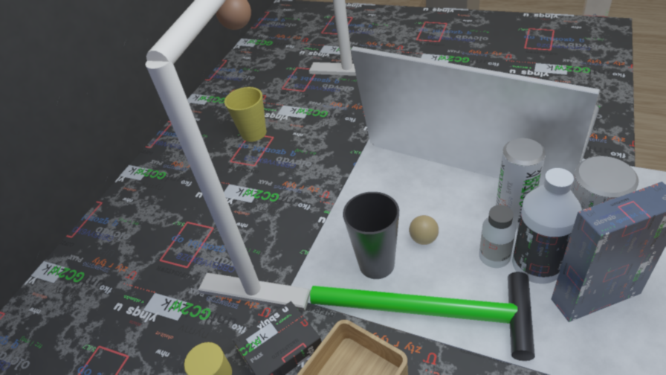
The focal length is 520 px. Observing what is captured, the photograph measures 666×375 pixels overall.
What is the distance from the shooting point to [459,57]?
1.089m

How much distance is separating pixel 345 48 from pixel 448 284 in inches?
21.78

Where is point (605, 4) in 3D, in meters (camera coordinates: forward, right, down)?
(2.076, 1.084, -0.726)

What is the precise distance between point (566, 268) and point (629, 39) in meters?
0.680

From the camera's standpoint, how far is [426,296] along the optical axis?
670 millimetres

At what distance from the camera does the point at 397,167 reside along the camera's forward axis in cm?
87.7

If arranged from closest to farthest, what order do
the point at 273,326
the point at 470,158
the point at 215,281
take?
the point at 273,326 < the point at 215,281 < the point at 470,158

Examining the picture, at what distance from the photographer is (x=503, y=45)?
43.35 inches

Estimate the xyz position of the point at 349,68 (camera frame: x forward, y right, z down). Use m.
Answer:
(1.087, 0.035, -0.247)

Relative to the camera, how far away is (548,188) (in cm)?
59.8

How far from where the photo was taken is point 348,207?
68.3cm

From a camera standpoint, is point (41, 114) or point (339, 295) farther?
point (41, 114)

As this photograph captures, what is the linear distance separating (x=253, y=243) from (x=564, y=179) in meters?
0.449

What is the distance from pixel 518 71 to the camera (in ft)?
3.379

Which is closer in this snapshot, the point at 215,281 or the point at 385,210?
the point at 385,210

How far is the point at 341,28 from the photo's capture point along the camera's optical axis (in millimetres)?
1021

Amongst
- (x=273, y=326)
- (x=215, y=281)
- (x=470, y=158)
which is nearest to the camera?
(x=273, y=326)

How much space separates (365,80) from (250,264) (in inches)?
12.86

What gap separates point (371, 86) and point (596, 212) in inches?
14.93

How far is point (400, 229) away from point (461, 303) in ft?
0.537

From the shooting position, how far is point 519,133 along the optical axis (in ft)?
2.394

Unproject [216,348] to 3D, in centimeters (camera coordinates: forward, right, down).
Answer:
(63.8, -14.2, 19.7)

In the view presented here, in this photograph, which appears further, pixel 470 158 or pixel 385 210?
pixel 470 158
